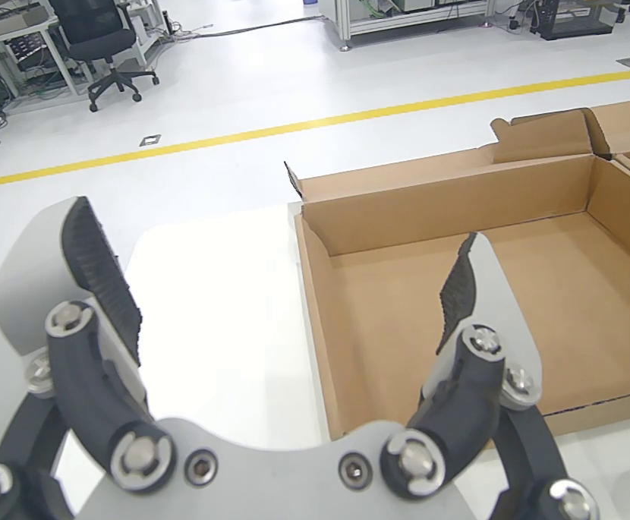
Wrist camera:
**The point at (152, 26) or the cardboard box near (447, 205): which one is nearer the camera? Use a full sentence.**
Out of the point at (152, 26) and the cardboard box near (447, 205), closest to the camera is the cardboard box near (447, 205).

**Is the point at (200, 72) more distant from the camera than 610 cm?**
No

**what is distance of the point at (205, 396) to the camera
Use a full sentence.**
Along the camera's viewing axis, the point at (205, 396) is 12.6 in out.

